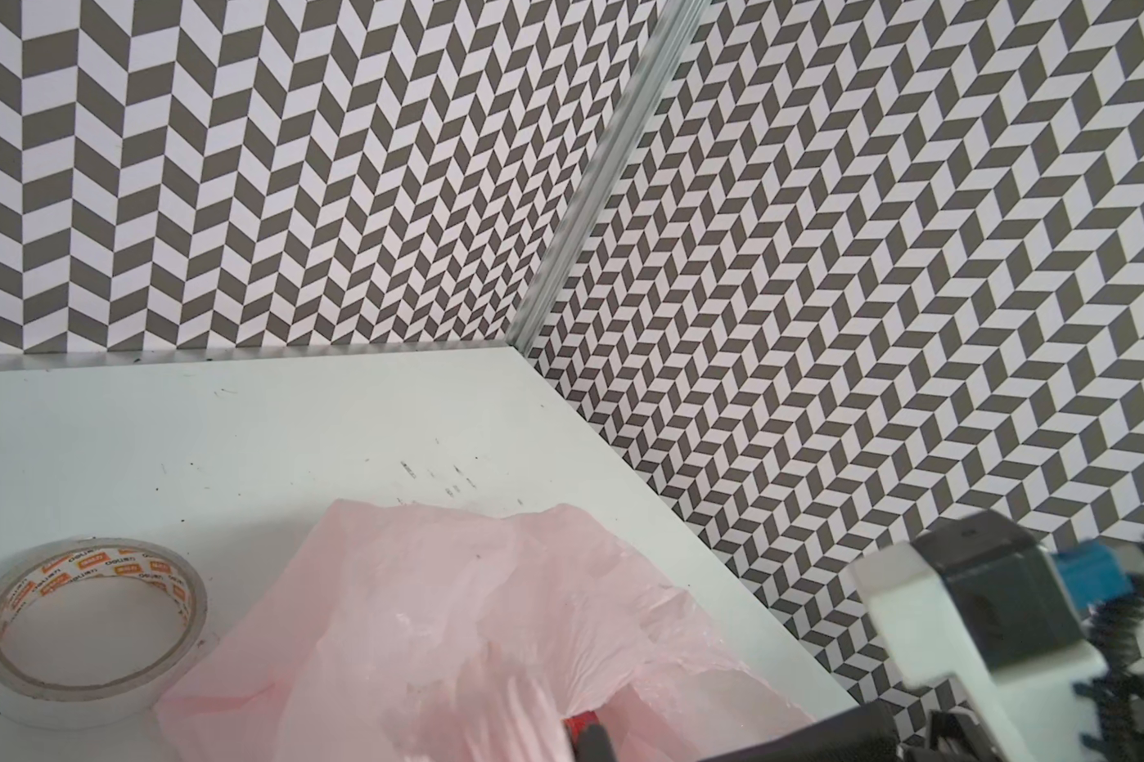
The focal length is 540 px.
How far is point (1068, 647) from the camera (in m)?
0.145
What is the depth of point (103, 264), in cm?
39.4
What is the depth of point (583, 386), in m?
0.802
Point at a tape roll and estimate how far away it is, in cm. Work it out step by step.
Position in the image: (37, 703)
Edge pixels: (88, 539), (88, 727)
Size in the image = 727 - 539 = 188 px
Real size ~ 9.1 cm
Distance from the camera = focal length * real size / size in the image = 540 * 9.1 / 188 = 26.1 cm
